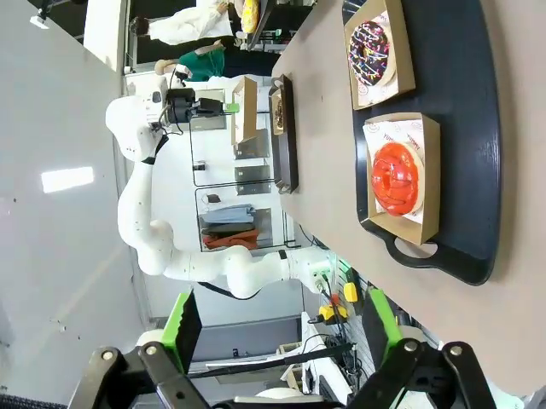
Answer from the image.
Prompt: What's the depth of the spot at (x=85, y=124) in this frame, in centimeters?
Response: 295.5

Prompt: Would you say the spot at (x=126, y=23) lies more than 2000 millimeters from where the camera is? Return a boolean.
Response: true

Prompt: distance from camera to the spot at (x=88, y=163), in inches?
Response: 119.5

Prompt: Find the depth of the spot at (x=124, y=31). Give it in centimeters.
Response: 359.9

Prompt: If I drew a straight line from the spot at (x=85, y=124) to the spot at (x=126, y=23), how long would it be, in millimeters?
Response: 1887

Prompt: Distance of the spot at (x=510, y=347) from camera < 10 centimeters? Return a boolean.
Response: false

